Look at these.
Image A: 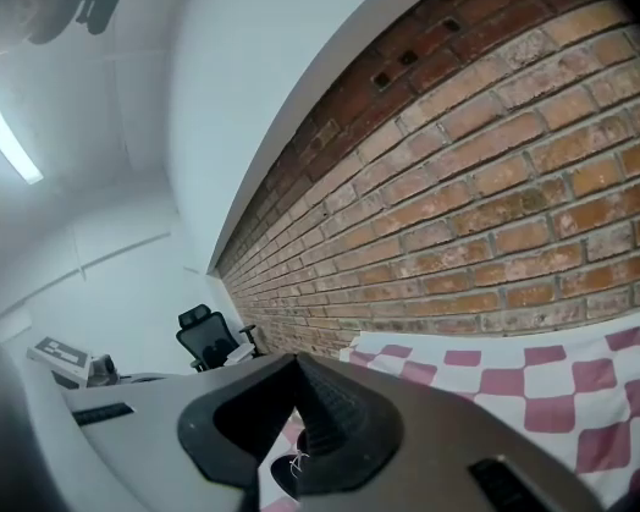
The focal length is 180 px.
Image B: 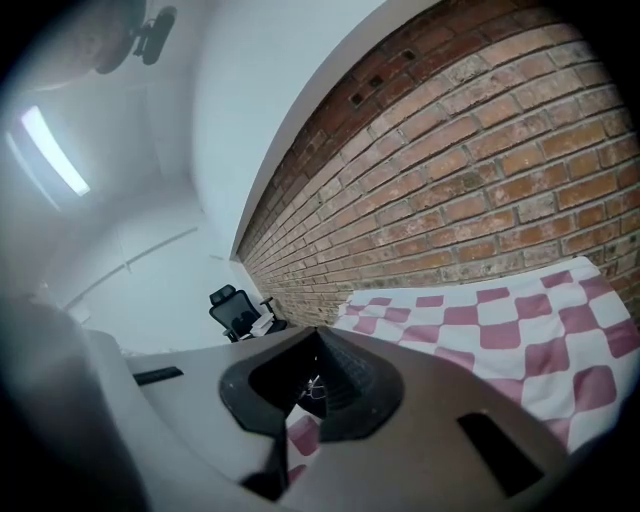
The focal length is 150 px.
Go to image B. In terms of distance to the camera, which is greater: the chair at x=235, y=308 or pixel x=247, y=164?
the chair at x=235, y=308
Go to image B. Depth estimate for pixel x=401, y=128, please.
29.4cm
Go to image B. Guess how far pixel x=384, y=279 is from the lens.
55.3cm
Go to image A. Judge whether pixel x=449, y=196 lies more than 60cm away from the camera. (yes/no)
no
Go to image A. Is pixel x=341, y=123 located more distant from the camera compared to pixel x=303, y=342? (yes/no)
no
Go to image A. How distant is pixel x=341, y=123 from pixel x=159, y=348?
257.8cm
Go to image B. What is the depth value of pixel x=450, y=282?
37.8cm
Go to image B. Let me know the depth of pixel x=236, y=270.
212.3cm
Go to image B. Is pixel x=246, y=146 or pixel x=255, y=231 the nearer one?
pixel x=246, y=146
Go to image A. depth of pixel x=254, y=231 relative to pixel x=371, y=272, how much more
42.6cm
